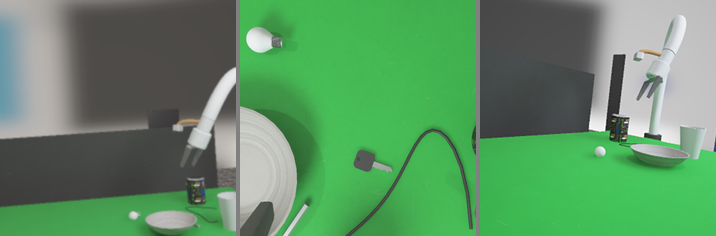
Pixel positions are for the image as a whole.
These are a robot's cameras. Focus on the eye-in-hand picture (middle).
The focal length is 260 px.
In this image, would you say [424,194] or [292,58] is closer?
[424,194]

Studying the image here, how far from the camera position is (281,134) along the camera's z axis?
0.284 metres

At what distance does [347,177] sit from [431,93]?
0.470 feet

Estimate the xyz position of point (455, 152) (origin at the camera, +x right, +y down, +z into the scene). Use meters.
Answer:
(0.113, 0.040, 0.297)

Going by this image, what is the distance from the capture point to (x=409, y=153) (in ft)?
0.995

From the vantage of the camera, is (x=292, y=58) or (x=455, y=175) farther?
(x=292, y=58)

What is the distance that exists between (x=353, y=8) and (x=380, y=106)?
0.429ft

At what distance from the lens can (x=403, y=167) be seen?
11.86 inches

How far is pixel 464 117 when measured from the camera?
0.304 m

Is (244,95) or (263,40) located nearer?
(263,40)

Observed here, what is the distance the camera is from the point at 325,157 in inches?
12.40

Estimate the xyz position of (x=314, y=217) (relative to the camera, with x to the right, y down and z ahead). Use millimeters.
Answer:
(-52, 119, 309)

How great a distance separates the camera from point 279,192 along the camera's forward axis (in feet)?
1.002

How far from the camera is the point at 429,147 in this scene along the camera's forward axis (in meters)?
0.304

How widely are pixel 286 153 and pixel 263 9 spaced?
0.638ft

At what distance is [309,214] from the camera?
0.310m

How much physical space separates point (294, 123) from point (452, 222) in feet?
0.726
